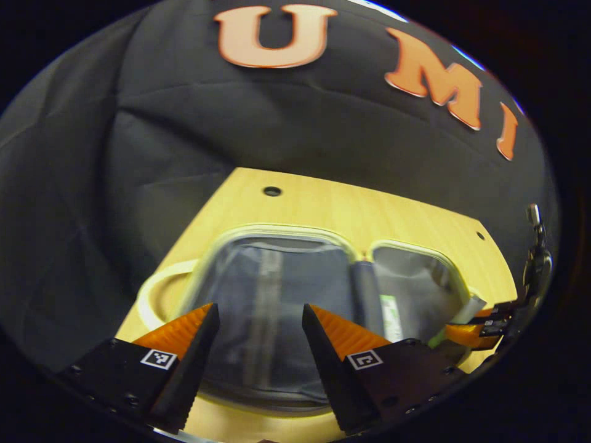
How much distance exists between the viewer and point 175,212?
0.67 m

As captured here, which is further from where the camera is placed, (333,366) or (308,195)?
(308,195)

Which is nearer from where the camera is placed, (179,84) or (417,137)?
(179,84)

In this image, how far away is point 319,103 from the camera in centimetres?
42.8

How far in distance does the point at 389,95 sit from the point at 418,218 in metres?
0.50

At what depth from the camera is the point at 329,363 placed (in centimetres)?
7.5

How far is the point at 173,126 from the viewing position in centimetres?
44.4

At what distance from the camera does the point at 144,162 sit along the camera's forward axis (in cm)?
50.4

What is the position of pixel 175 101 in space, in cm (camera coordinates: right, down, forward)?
(-31.8, -39.5, 38.3)

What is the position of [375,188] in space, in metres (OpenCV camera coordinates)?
(0.286, -0.129, 0.646)

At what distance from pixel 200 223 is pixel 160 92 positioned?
1.525ft

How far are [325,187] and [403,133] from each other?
336 millimetres

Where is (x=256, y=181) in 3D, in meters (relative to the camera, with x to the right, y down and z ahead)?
(-0.121, -0.146, 0.602)

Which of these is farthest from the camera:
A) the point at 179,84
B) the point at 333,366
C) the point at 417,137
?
the point at 417,137

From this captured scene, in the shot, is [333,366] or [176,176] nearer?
[333,366]

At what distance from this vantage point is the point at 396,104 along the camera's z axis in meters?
0.41

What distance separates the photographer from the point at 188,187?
0.61 meters

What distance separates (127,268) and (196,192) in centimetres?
54.3

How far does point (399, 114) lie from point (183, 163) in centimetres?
69.4

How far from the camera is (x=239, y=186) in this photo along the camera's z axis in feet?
1.87

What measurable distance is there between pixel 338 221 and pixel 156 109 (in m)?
0.66

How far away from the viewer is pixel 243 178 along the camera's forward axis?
0.60 meters

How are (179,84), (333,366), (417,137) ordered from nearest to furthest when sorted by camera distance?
(333,366) → (179,84) → (417,137)
